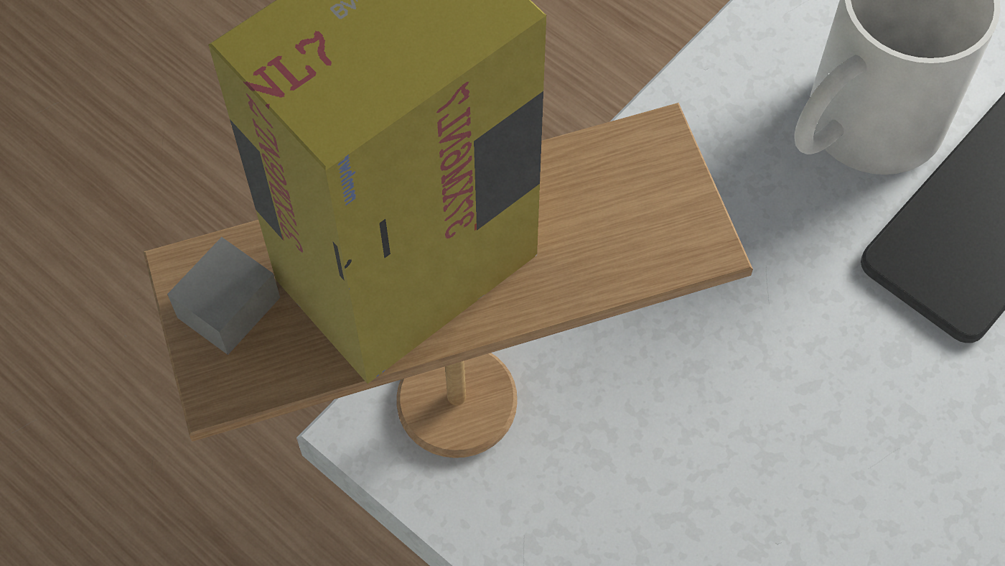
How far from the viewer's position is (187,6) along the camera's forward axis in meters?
1.977

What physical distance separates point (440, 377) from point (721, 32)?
276 millimetres

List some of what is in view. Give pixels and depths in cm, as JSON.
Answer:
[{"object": "mug", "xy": [891, 87], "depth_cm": 81.2}, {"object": "block", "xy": [224, 295], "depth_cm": 64.7}]

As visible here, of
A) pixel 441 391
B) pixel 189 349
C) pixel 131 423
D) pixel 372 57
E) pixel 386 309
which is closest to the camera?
pixel 372 57

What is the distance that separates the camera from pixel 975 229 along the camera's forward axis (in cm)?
86.0

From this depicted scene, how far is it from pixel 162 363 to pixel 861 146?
3.520 ft

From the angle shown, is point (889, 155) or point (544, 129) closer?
point (889, 155)

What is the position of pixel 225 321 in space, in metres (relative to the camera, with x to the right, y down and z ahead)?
(-0.113, 0.016, 0.641)

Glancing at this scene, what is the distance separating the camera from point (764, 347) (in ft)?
2.748

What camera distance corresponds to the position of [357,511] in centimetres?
168.0

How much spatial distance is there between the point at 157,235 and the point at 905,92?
118.6 centimetres

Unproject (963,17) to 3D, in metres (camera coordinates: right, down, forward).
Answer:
(0.247, -0.142, 0.846)

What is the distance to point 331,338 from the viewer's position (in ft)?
2.152

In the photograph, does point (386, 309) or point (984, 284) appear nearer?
point (386, 309)

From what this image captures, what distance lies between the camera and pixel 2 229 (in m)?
1.834

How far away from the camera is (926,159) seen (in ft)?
2.904

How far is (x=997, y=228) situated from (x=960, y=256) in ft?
0.092

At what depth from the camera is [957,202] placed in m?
0.868
